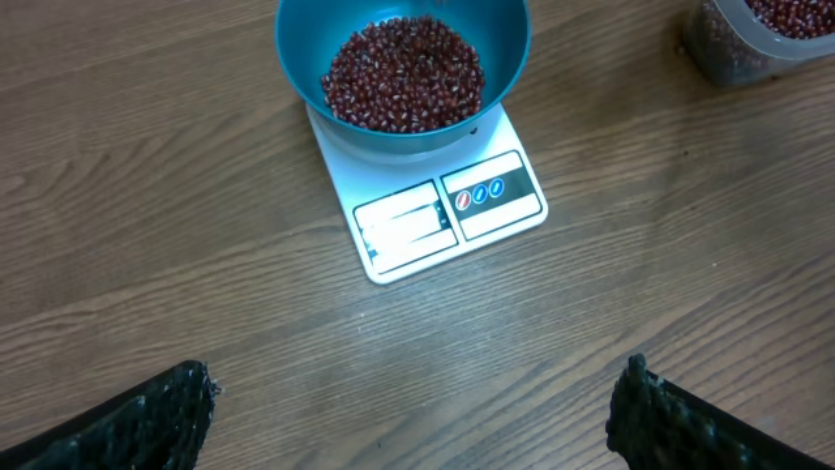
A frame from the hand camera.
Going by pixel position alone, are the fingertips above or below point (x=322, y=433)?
above
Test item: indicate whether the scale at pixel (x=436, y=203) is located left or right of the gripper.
right
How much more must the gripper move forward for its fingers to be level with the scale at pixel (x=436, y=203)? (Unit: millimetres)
237
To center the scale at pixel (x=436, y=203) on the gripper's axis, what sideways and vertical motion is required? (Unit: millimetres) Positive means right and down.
13, 50
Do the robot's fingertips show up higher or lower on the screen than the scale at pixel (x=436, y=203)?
lower
